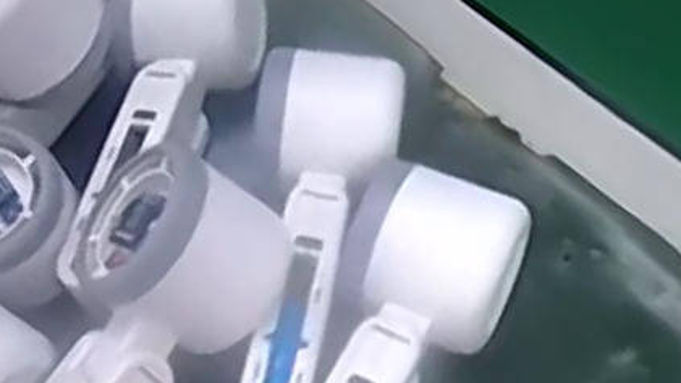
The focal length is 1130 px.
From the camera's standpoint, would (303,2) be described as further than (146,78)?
Yes

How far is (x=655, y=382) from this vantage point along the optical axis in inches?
16.42

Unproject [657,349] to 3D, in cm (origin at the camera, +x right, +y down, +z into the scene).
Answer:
(11.5, 5.8, 42.5)

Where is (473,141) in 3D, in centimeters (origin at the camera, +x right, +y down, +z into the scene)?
(5.4, -2.1, 47.5)

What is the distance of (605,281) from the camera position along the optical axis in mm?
442

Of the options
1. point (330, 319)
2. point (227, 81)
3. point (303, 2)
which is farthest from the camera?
point (303, 2)

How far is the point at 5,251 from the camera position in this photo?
393mm

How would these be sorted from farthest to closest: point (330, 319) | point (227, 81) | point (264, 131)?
point (227, 81)
point (264, 131)
point (330, 319)

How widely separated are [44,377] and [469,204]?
159 millimetres

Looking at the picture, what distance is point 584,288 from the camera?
0.442m

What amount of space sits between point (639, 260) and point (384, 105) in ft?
0.371

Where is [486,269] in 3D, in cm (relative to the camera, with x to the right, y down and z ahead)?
(4.9, 2.7, 39.4)

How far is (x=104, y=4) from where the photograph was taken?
0.460 meters

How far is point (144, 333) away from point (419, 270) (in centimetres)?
9.7

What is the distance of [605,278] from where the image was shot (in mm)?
442

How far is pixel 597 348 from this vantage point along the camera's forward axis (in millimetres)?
427

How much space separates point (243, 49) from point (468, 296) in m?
0.152

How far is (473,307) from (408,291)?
23mm

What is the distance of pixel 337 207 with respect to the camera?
410 mm

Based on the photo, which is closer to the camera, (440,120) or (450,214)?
(450,214)

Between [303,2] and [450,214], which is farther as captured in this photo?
[303,2]

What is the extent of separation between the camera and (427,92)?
19.47 inches

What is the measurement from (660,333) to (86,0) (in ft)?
0.829
